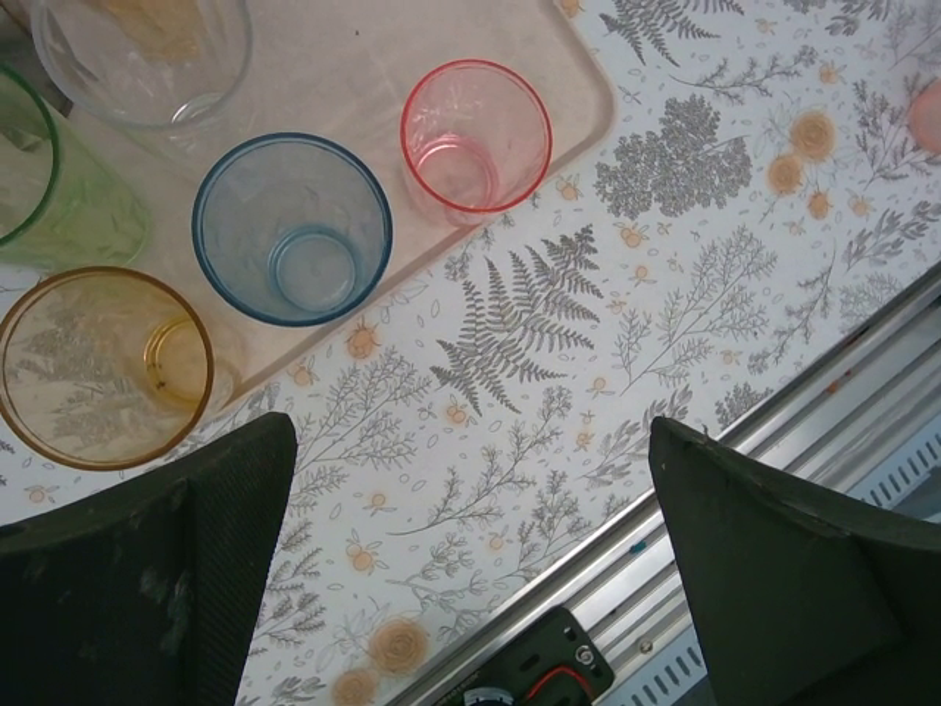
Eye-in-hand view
tool tip to the translucent pink plastic tumbler near (475, 124) along axis: 28.9 cm
the tray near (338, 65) left/right of gripper: Left
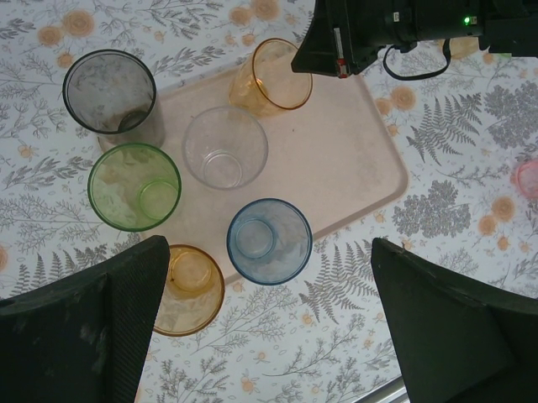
tool tip to the tray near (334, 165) along axis: 27.0 cm
the tray left/right of gripper: Right
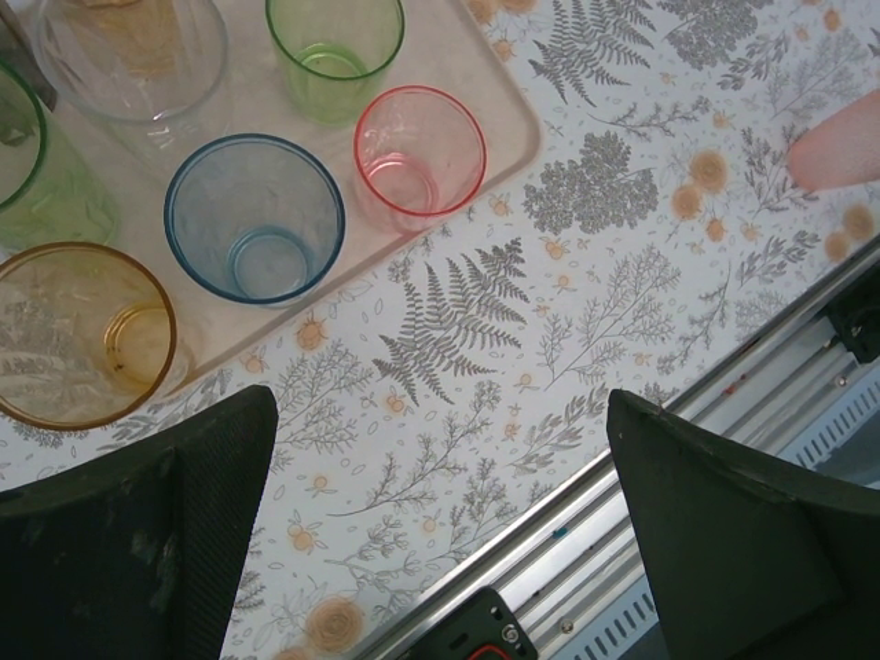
tool tip to the tray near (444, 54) along axis: 37.2 cm
the translucent pink plastic tumbler near (420, 143) left/right of gripper: Left
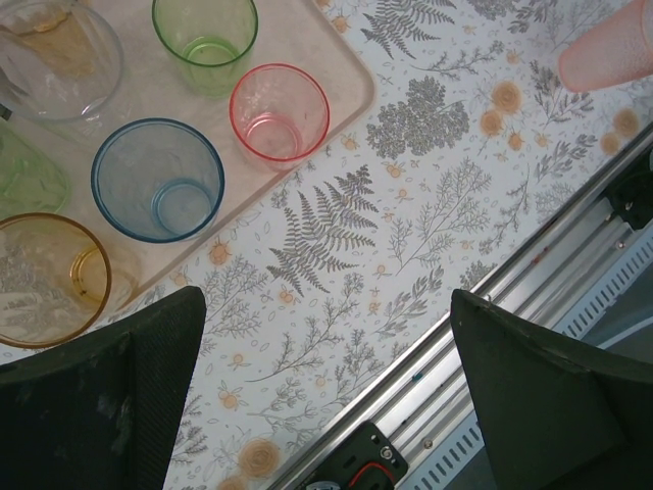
tool tip to the translucent pink plastic tumbler near (280, 116) along axis: 28.0 cm
the translucent pink plastic tumbler near (280, 116) left/right of gripper: Left
